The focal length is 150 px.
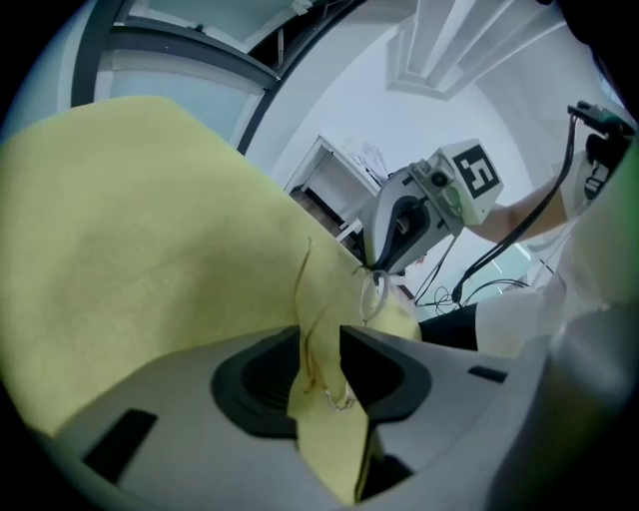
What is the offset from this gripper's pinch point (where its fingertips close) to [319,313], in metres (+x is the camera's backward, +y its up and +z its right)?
(-0.020, 0.000, -0.010)

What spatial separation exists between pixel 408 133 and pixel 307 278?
194.1 cm

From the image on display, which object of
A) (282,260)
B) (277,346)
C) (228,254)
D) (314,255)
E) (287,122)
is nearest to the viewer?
(277,346)

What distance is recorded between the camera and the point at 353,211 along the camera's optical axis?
173.6 centimetres

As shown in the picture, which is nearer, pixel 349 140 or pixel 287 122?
pixel 287 122

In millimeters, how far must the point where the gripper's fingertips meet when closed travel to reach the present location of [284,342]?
44

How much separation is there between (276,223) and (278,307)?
0.093 meters

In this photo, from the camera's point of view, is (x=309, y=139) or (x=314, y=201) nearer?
(x=309, y=139)

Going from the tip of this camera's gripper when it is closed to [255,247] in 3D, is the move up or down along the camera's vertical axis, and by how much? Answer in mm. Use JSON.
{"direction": "up", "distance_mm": 60}

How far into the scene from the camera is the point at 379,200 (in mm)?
141

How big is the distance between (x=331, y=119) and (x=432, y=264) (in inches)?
77.74

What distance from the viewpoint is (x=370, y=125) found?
4.164 ft

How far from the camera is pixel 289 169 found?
102.5 cm

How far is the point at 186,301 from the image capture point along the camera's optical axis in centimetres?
7.0

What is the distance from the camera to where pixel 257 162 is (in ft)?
2.653

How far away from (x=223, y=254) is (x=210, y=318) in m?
0.049

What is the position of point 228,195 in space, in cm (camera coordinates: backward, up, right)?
(-13.7, 6.2, -9.8)

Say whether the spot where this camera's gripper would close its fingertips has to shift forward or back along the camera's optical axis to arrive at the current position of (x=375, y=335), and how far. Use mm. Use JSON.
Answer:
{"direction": "back", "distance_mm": 27}

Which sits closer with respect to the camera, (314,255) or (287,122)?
(314,255)

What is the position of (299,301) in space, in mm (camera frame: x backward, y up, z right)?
(-123, -40, -20)

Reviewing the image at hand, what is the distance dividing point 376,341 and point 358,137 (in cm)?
187.6

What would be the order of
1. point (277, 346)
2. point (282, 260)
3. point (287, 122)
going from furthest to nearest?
point (287, 122)
point (282, 260)
point (277, 346)

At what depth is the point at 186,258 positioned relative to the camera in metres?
0.082

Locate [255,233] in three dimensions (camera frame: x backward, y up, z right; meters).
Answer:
(-0.135, 0.020, -0.063)

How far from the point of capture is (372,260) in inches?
5.48

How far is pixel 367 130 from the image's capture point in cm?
130.7

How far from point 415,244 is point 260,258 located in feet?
0.489
